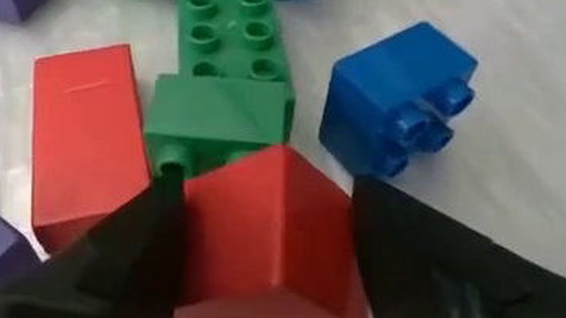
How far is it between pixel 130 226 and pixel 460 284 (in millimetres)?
47

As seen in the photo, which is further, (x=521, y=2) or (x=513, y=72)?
(x=521, y=2)

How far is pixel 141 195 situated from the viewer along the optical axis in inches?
3.66

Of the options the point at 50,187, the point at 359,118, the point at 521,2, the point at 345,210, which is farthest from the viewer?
the point at 521,2

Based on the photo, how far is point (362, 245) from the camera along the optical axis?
10.2cm

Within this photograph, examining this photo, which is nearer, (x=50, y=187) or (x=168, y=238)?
(x=168, y=238)

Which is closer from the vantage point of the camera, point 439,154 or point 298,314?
point 298,314

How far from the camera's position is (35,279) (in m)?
0.06

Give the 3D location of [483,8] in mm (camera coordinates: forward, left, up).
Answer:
(229, -86, 66)

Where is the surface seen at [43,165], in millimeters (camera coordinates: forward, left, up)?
(134, 67, -2)

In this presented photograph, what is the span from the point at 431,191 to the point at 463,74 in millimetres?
40

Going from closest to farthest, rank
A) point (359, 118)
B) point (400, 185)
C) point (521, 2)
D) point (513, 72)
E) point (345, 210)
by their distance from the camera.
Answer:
point (345, 210)
point (359, 118)
point (400, 185)
point (513, 72)
point (521, 2)

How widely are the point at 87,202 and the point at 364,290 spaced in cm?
7.1

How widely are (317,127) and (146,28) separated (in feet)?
0.28

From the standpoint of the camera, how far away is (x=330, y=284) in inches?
3.88

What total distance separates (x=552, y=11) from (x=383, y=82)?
12.9 centimetres

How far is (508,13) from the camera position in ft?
0.75

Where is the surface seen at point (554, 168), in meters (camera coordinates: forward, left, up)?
(0.183, -0.089, -0.003)

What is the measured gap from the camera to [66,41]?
0.642ft

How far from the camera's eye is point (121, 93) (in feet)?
0.49

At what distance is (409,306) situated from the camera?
0.09m

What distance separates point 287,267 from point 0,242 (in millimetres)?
79

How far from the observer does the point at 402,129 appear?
142 millimetres
